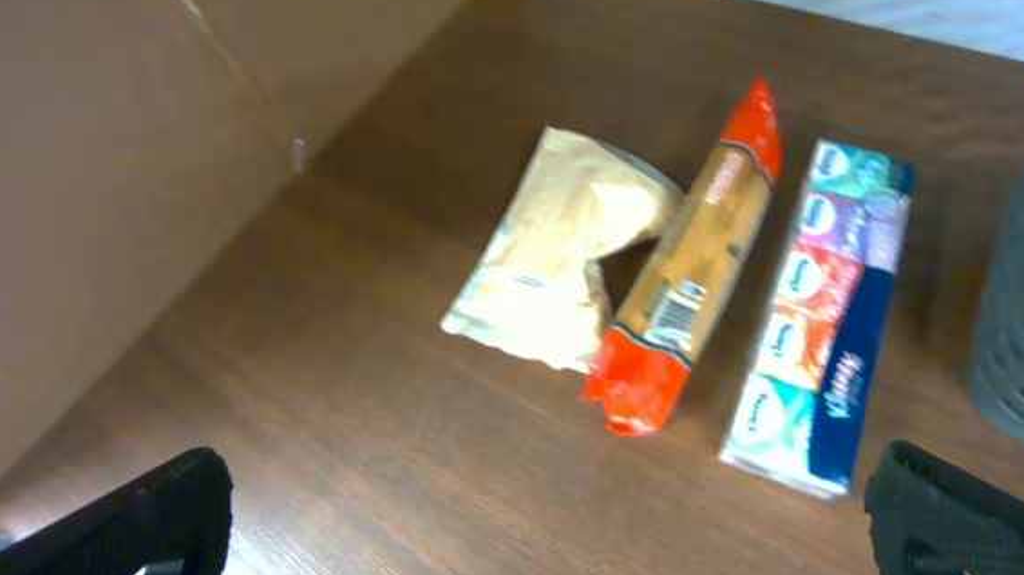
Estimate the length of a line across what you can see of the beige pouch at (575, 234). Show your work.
True span ≈ 19.6 cm
Edges: (510, 353), (620, 152)
Span in the image = √((620 − 510)² + (353 − 152)²) = 229 px
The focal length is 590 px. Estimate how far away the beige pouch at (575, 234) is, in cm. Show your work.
Depth = focal length × true span / span in the image = 590 × 19.6 / 229 = 50.5 cm
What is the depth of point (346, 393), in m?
0.474
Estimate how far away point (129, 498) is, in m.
0.075
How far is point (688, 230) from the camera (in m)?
0.443
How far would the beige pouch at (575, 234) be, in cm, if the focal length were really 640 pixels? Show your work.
Depth = focal length × true span / span in the image = 640 × 19.6 / 229 = 54.8 cm
